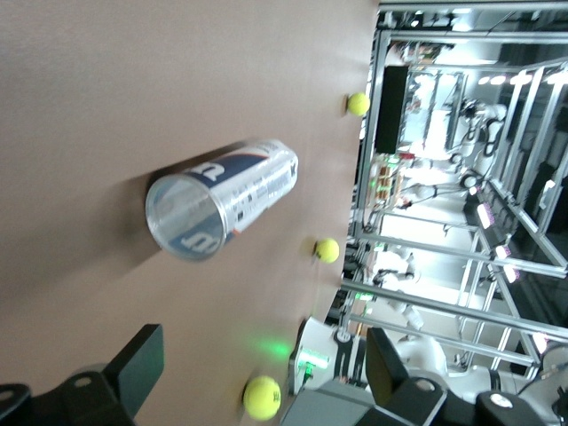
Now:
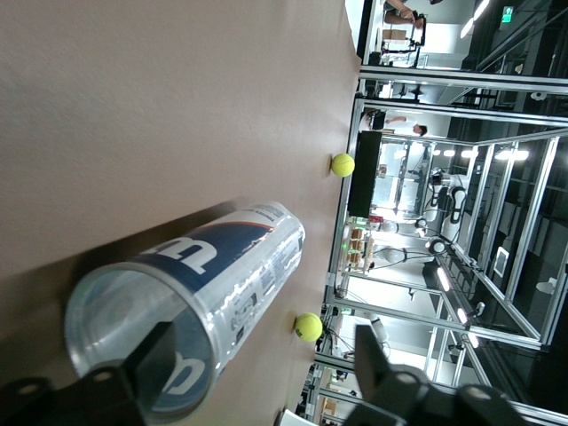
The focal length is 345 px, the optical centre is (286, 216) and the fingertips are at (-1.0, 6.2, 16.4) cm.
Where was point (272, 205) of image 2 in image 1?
[271, 142]
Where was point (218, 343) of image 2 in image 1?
[226, 218]
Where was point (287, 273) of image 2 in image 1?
[280, 189]
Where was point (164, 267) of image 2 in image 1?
[195, 176]
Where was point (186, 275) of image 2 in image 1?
[206, 180]
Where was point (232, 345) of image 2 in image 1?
[235, 219]
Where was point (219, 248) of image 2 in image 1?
[226, 167]
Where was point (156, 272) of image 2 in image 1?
[191, 179]
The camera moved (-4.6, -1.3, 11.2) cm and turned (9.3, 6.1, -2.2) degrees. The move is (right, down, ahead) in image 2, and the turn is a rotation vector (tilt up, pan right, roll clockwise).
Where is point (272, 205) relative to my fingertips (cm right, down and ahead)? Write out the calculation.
Same point in image 1: (271, 142)
Lens distortion: small
With the camera's turn undone = (271, 142) rotated by (-9.3, -6.1, 2.2) degrees = (236, 197)
Shift in x = 236 - 272 = -36 px
Pixels from centre = 236 - 286 = -50 px
Depth = (focal length × move right - pixels from centre × move ahead) / shift = (345 × (-4.6) - (-50) × 11.2) / (-36) = (-1587 - (-560)) / (-36) = -1027 / (-36) = 28.5 cm
Right of the camera = (x - centre x) × depth / focal length = (272 - 286) × 28.5 / 345 = -1.2 cm
Down from the camera = (y - centre y) × depth / focal length = (205 - 216) × 28.5 / 345 = -0.9 cm
Offset = (right, down, depth) - fingertips = (-1.2, -0.9, 28.5) - (-1.0, 6.2, 16.4) = (-0.2, -7.1, 12.1) cm
If I closed now, would that point be between the fingertips? no
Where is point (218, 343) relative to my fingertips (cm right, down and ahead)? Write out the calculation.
Same point in image 1: (226, 218)
Lens distortion: small
With the camera's turn undone = (226, 218) rotated by (-9.3, -6.1, 2.2) degrees = (185, 272)
Shift in y = 272 - 343 = -71 px
Pixels from centre = 272 - 216 = 56 px
Depth = (focal length × move down - pixels from centre × move ahead) / shift = (345 × (-1.3) - 56 × 11.2) / (-71) = (-448.5 - 627.2) / (-71) = -1075.7 / (-71) = 15.2 cm
Right of the camera = (x - centre x) × depth / focal length = (218 - 286) × 15.2 / 345 = -3.0 cm
Down from the camera = (y - centre y) × depth / focal length = (343 - 216) × 15.2 / 345 = 5.6 cm
Offset = (right, down, depth) - fingertips = (-3.0, 5.6, 15.2) - (-1.0, 6.2, 16.4) = (-2.0, -0.6, -1.2) cm
If I closed now, would that point be between the fingertips? yes
